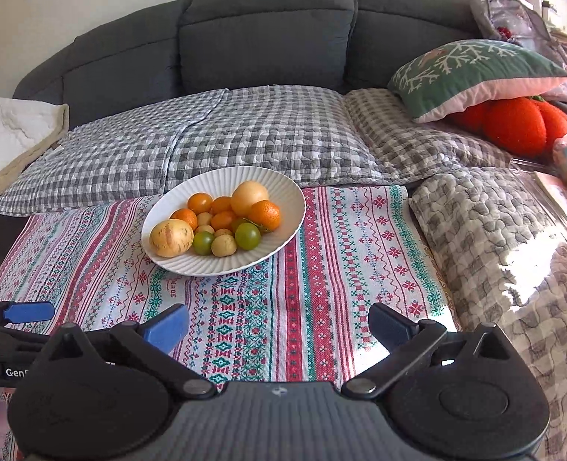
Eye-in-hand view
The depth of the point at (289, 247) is 33.1 centimeters.
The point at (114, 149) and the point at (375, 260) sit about 54.6 centimeters from each other.
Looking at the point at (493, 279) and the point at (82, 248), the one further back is the point at (82, 248).
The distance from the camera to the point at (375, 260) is 30.4 centimeters.
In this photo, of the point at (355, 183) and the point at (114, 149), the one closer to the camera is the point at (355, 183).
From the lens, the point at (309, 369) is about 21.8 centimeters away.
